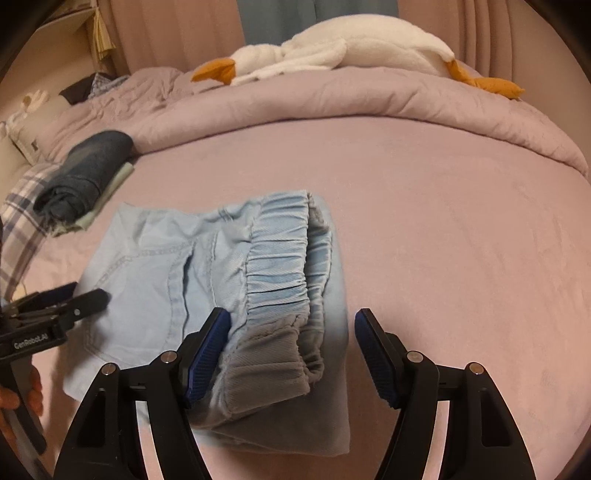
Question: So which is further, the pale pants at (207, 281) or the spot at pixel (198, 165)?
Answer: spot at pixel (198, 165)

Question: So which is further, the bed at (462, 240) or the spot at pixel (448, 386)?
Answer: bed at (462, 240)

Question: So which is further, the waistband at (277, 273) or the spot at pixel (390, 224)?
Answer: spot at pixel (390, 224)

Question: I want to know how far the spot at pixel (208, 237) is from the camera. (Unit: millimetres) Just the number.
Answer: 139

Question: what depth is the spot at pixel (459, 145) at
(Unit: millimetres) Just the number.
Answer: 218

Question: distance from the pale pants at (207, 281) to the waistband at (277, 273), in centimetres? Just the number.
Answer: 4.3

